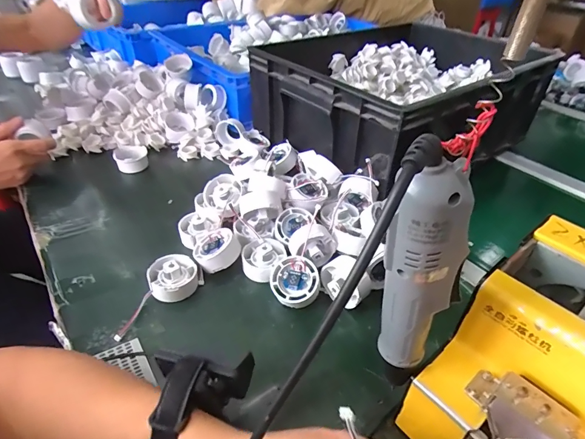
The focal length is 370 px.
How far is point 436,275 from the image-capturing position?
0.21m

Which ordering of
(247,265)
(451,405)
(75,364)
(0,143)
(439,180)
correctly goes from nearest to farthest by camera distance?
(439,180) → (451,405) → (75,364) → (247,265) → (0,143)

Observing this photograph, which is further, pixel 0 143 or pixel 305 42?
pixel 305 42

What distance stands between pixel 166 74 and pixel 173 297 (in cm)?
53.7

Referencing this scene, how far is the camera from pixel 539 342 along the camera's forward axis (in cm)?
24.5

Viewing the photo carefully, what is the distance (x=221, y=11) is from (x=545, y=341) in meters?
1.12

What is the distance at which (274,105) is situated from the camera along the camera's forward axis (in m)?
0.65

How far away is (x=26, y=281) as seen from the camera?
92.1 cm

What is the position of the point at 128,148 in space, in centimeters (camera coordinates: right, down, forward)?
(-30.6, -13.2, 69.5)

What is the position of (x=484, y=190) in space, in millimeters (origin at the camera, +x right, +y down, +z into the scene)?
(413, -62, 804)

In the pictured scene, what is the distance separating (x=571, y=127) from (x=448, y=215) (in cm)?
101.7

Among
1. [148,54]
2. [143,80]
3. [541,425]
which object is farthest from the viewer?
[148,54]

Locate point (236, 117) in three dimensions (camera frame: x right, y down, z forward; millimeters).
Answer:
(-112, -204, 747)

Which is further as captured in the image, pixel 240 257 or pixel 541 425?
pixel 240 257

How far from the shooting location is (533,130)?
102.2 cm

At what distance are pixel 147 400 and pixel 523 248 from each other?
303 mm

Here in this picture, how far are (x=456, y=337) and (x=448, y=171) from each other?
0.18 metres

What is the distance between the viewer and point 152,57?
40.97 inches

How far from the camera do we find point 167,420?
24.3 centimetres

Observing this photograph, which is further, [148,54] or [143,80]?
[148,54]

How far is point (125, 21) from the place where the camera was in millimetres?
1193

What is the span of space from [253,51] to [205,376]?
1.757 feet

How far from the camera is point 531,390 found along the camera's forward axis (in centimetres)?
24.4
